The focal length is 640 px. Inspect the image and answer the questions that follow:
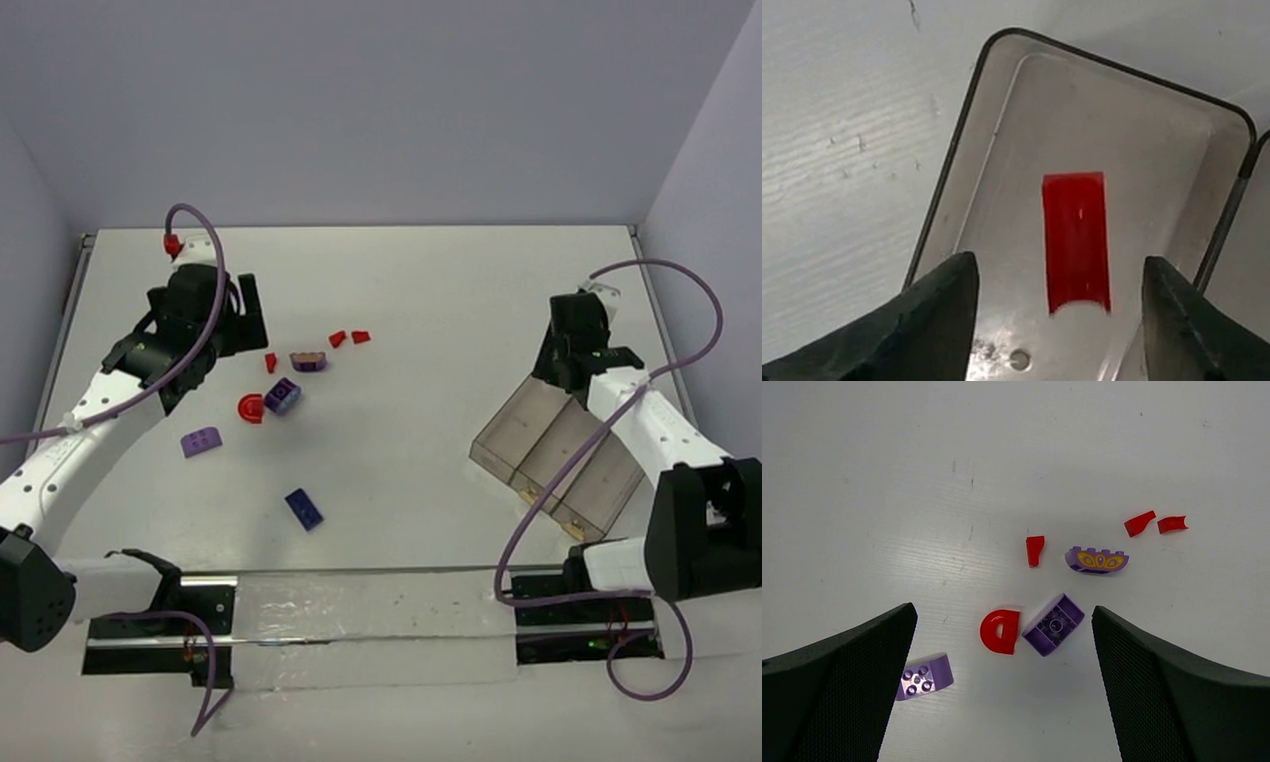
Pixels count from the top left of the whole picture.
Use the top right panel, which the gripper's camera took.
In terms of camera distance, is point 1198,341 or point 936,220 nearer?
point 1198,341

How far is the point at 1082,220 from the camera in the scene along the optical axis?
0.163 meters

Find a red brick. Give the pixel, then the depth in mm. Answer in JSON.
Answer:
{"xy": [1076, 238], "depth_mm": 163}

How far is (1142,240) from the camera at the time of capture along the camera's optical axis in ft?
0.776

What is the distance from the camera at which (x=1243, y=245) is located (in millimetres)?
232

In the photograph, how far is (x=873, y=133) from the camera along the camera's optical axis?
0.803 feet

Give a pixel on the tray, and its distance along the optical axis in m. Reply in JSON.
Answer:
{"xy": [1111, 68], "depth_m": 0.230}

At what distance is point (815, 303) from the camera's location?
0.256 metres

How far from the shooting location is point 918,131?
9.55 inches

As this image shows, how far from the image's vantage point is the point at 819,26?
24.2 cm

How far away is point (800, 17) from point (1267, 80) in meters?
0.173

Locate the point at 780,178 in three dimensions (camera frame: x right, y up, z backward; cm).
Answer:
(-8.9, 0.4, -25.1)

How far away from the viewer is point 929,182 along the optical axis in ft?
0.802

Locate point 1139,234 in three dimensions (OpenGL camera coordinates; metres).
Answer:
(0.047, -0.016, -0.236)

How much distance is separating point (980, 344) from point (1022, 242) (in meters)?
0.044

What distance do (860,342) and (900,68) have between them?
0.162 m

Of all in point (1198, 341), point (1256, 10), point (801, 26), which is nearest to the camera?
point (1198, 341)

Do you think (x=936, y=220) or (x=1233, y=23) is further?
(x=936, y=220)

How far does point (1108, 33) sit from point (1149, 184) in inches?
2.25
